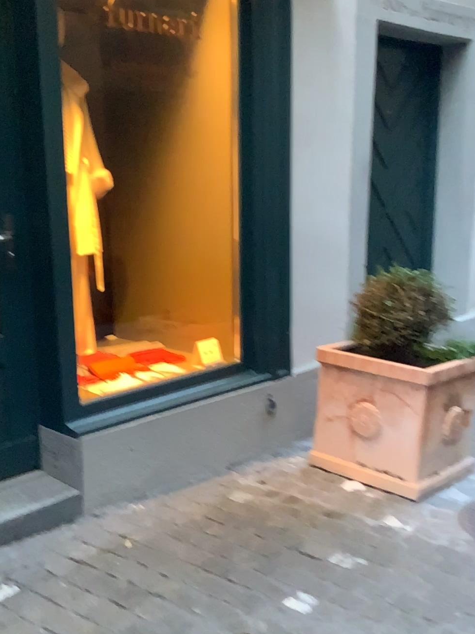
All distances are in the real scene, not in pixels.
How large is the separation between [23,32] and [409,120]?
2.67 m

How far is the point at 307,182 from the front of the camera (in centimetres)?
368

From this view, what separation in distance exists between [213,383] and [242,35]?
1528mm

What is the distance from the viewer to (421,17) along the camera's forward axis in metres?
4.27

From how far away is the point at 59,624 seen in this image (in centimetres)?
222

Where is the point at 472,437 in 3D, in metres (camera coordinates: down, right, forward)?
(0.63, 1.22, 4.07)

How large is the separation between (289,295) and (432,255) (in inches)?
67.9

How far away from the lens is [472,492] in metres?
3.39

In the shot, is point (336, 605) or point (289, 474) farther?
point (289, 474)

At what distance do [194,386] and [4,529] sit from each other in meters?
1.02

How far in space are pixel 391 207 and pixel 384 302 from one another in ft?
5.06

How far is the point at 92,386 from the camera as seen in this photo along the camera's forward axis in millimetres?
3183

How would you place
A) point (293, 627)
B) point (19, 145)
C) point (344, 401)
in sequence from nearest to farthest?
1. point (293, 627)
2. point (19, 145)
3. point (344, 401)

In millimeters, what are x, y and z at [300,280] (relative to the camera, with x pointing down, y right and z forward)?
(-173, 301, 3715)

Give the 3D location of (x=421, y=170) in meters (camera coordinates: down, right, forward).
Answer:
(-0.90, 1.14, 4.85)

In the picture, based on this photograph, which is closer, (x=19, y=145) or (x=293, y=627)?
(x=293, y=627)

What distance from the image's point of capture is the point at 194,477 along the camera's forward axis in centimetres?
334

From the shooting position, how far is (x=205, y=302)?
417 cm

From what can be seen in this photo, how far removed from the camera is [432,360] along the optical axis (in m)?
3.31

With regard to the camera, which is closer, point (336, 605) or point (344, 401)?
point (336, 605)

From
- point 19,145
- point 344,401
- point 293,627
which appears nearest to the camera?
point 293,627

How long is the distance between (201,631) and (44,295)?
1357 millimetres

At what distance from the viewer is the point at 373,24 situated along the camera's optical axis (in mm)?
4025
